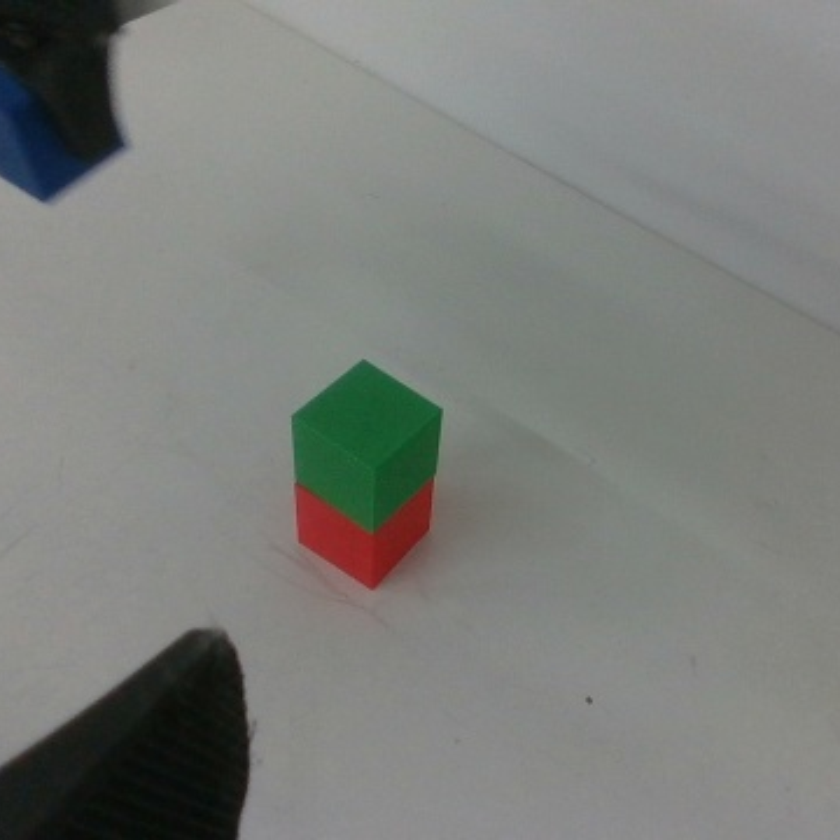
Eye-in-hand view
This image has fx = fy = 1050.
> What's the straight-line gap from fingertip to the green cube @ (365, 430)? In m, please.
The fingertips are 0.365 m from the green cube @ (365, 430).
